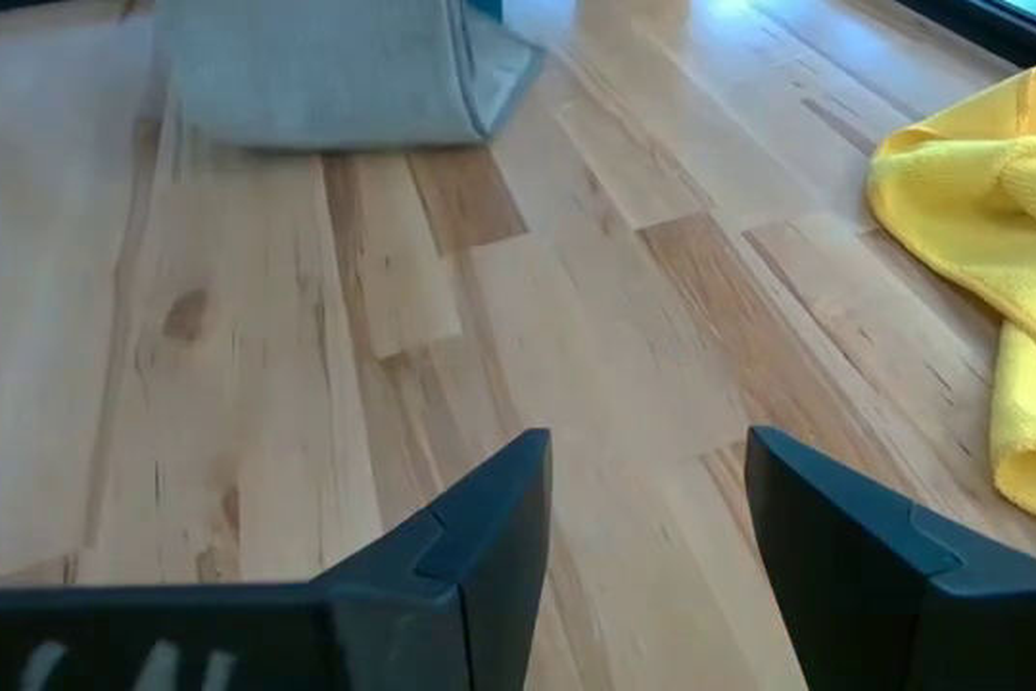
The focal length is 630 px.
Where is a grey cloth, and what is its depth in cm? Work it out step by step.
Position in the image: (302, 73)
Edge pixels: (171, 74), (534, 74)
Apparent size = 534 - 171 = 363 px
Physical size: about 19.8 cm
Distance = focal length * physical size / apparent size = 630 * 19.8 / 363 = 34.4 cm
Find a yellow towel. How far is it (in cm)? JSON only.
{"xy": [1035, 189], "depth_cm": 25.3}
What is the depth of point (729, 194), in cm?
30.3
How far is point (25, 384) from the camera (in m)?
0.241
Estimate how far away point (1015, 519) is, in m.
0.191
